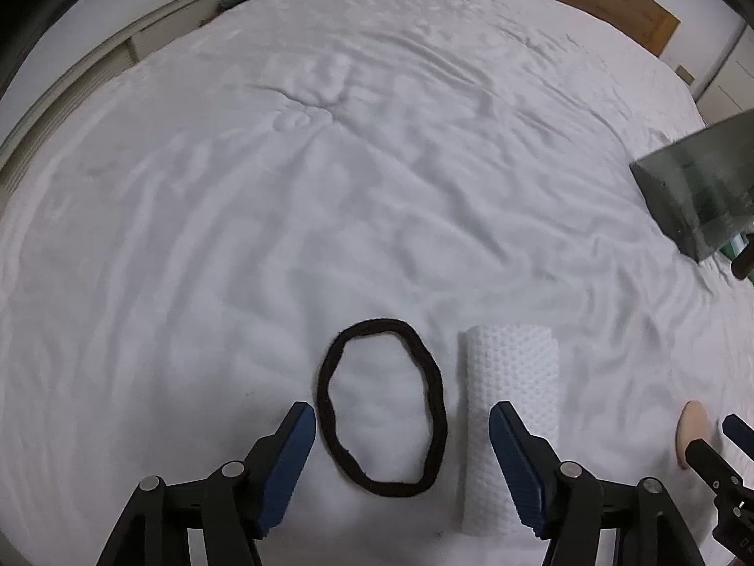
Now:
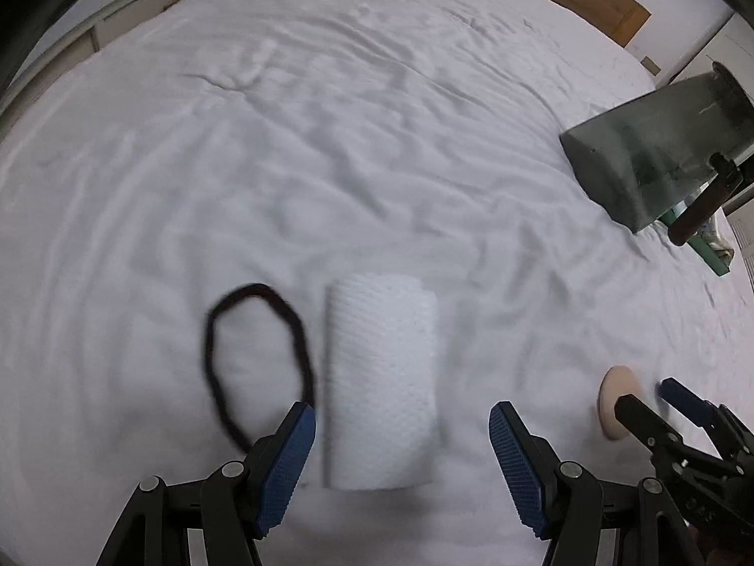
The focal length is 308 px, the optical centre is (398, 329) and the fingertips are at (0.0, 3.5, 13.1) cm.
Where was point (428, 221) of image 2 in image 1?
[545, 266]
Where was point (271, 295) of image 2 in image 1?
[408, 334]
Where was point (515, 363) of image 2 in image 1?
[618, 406]
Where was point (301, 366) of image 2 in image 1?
[432, 412]
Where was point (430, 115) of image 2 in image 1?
[524, 148]
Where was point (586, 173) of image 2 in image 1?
[654, 205]
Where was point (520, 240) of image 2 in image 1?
[618, 284]
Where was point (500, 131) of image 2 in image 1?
[585, 166]
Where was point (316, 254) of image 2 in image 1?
[446, 299]
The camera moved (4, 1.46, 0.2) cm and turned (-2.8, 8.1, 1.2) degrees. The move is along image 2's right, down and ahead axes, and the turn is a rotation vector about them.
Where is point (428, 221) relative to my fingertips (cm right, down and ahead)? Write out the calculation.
In image 1: (545, 266)
Lens distortion: too large to triangulate
Estimated depth ≈ 15.4 cm
Right of the camera ≈ 1.6 cm
Down from the camera ≈ -5.7 cm
Offset = (right, down, depth) − fingertips = (1.6, -5.7, 15.4) − (0.0, 3.5, 13.1) = (1.6, -9.2, 2.3) cm
Between the fingers? no
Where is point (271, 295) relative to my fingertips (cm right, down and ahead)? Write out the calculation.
In image 1: (408, 334)
Lens distortion: too large to triangulate
Estimated depth ≈ 12.4 cm
Right of the camera ≈ -5.5 cm
Down from the camera ≈ -1.4 cm
Offset = (right, down, depth) − fingertips = (-5.5, -1.4, 12.4) − (0.0, 3.5, 13.1) = (-5.5, -4.9, -0.7) cm
Between the fingers? no
